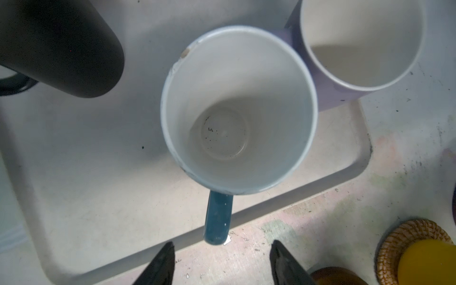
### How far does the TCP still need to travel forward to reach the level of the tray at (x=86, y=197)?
3.0in

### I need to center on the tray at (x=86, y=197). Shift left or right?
left

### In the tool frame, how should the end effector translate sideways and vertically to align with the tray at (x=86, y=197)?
5.7in left; 1.1in down

